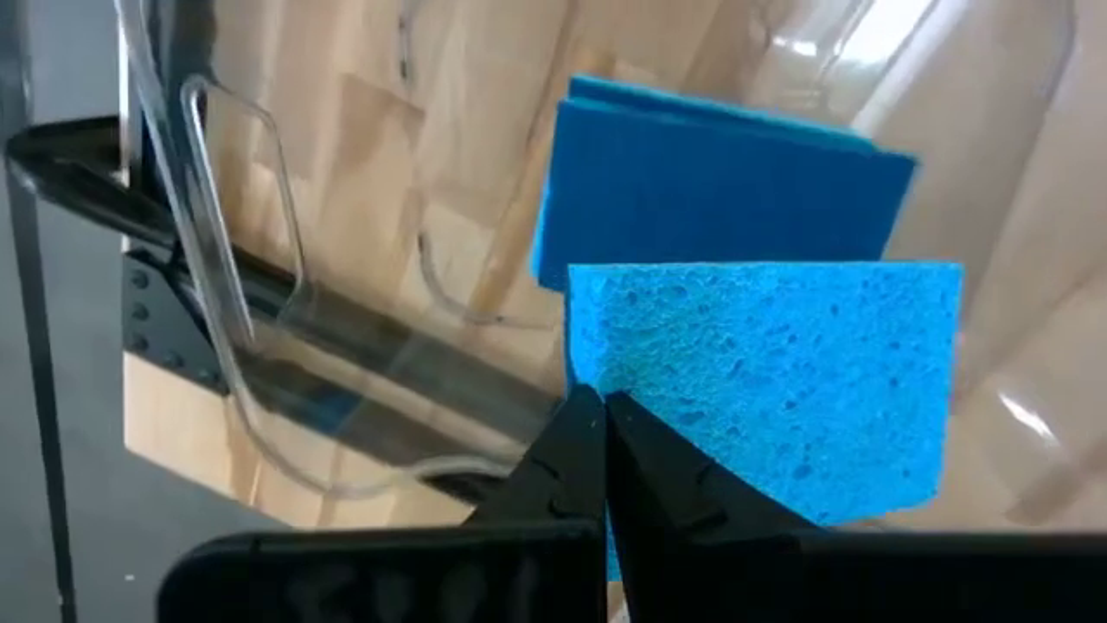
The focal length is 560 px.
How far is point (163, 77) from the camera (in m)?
0.248
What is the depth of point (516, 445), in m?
0.303
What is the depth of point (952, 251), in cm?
22.1
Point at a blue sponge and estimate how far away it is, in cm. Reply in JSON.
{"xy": [694, 180], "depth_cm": 17.8}
